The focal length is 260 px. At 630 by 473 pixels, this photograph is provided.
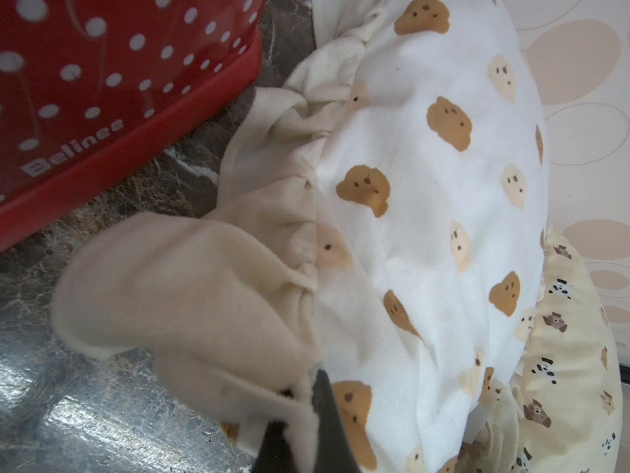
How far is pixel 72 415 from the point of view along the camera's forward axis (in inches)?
6.15

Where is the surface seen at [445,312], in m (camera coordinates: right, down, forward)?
(0.080, 0.044, 0.167)

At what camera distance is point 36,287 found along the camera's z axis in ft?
0.479

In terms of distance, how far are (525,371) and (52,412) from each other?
523 millimetres

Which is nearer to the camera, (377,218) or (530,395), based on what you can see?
(377,218)

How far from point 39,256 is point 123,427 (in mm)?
116

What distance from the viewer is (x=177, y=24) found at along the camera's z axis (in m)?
0.100

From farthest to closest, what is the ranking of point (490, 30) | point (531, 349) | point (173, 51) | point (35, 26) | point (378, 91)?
1. point (531, 349)
2. point (490, 30)
3. point (378, 91)
4. point (173, 51)
5. point (35, 26)

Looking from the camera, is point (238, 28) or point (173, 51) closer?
point (173, 51)

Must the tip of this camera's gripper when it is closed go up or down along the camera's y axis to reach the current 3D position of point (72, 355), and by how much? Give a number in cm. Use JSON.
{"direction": "down", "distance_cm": 1.9}

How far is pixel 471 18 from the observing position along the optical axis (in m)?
0.216

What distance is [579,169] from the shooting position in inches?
18.52

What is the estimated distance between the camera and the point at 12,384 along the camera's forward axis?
14.1cm

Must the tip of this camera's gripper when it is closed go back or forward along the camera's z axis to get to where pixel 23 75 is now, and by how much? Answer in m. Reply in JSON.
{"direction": "back", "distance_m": 0.024}

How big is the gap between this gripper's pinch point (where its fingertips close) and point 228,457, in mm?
178

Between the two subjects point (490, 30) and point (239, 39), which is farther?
point (490, 30)

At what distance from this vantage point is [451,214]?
0.597 feet

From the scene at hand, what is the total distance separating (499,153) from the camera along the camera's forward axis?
22.1 cm

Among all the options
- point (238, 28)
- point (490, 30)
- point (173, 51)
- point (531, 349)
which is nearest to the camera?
point (173, 51)

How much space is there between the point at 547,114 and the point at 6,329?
66.1 centimetres

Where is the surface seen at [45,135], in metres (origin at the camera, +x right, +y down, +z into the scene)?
(-0.102, -0.036, 0.095)

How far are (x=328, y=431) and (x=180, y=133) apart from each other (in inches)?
6.68

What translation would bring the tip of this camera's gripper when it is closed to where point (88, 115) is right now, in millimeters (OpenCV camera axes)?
(-88, -96, 7)

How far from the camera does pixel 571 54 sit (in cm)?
37.7

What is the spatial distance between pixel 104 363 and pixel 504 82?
0.366m

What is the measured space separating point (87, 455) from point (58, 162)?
17.0cm

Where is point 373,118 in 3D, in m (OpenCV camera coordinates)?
(0.036, -0.068, 0.165)
